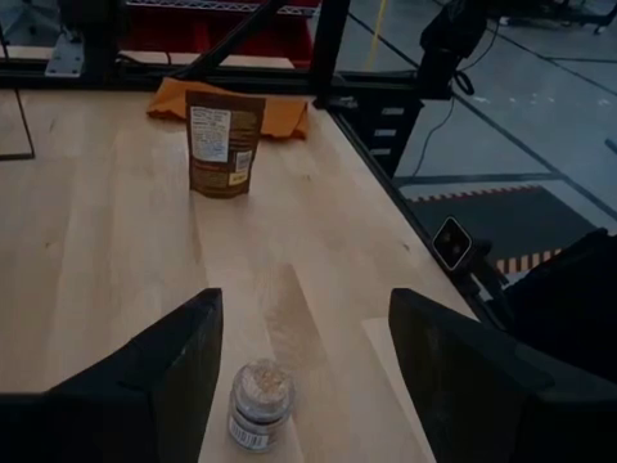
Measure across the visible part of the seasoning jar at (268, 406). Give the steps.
Actual size ≈ 3.7 cm
Endpoints: (231, 397), (289, 412)
Size in the image = √((289 − 231)² + (412 − 397)²) = 60 px
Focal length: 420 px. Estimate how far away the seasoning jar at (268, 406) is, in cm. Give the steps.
Depth = focal length × actual size ÷ size in the image = 420 × 3.7 ÷ 60 = 25.9 cm
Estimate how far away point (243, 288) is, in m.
0.389
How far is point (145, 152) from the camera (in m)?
0.537
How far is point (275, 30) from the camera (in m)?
2.014
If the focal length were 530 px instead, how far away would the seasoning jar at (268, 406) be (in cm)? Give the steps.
Depth = focal length × actual size ÷ size in the image = 530 × 3.7 ÷ 60 = 32.7 cm
